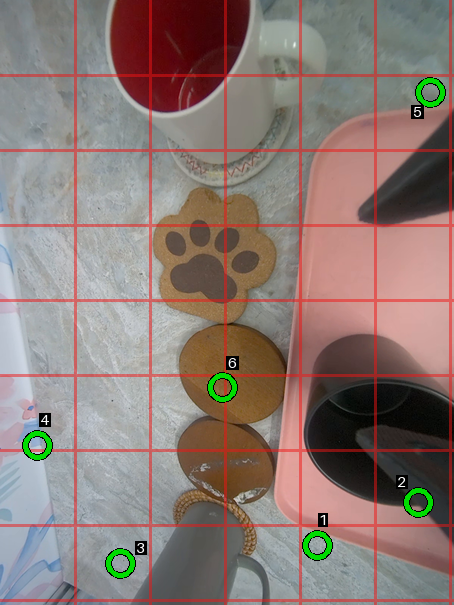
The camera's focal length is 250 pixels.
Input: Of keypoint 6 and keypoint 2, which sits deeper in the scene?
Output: keypoint 6
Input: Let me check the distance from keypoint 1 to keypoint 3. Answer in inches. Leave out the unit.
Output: 12.8
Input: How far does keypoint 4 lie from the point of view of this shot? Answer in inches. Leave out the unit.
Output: 16.2
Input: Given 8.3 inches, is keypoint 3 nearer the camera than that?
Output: No
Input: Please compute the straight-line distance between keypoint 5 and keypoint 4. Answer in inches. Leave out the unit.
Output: 24.5
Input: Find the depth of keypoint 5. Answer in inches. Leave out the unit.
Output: 7.5
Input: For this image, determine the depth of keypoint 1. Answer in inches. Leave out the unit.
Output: 10.4
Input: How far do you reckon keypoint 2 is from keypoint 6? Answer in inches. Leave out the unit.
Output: 8.2
